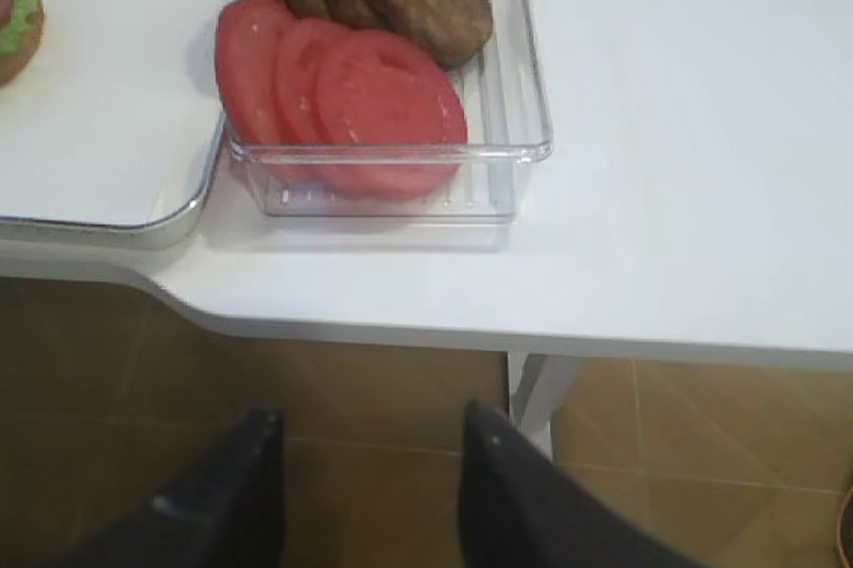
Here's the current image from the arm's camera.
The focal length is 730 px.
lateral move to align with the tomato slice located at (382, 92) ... Right 0.5 cm
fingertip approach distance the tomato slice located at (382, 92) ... 24.4 cm
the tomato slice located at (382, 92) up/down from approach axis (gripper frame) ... Up 3.7 cm
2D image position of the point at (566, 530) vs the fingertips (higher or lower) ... Lower
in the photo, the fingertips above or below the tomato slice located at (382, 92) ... Below
